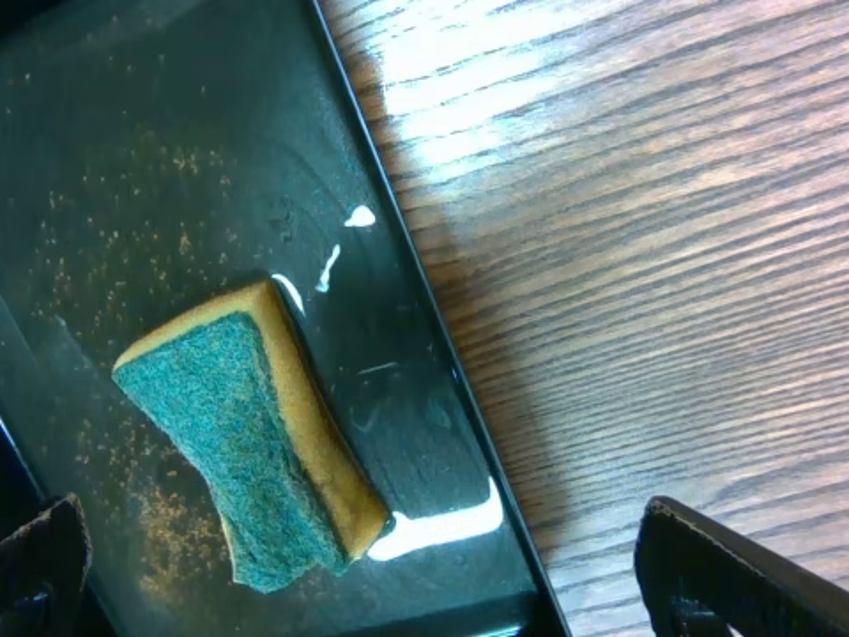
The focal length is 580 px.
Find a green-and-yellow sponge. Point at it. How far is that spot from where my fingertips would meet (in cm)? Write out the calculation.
Where the fingertips would meet: pixel (358, 527), depth ≈ 9.5 cm
Green-and-yellow sponge: pixel (250, 445), depth ≈ 17.7 cm
Ahead = object depth - fingertip depth = 17.7 - 9.5 = 8.2 cm
Right of the fingertips ≈ -3.3 cm
Down from the fingertips ≈ 0.5 cm
Distance = √(ahead² + right² + down²) = √(8.2² + (-3.3)² + 0.5²) = 8.9 cm
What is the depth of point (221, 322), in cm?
16.8
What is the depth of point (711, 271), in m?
0.170
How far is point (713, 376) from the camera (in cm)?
17.8
